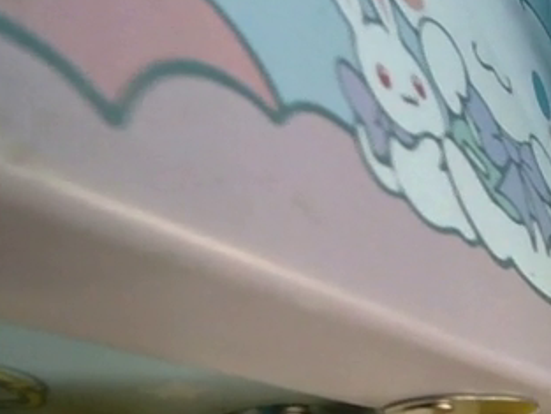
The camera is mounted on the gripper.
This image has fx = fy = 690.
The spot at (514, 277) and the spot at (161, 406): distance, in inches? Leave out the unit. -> 1.6
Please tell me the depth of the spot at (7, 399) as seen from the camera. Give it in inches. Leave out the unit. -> 2.7
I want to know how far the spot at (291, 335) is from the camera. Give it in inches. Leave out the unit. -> 1.9
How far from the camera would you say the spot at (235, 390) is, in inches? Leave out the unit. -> 2.9
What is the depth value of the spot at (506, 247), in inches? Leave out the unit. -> 2.7
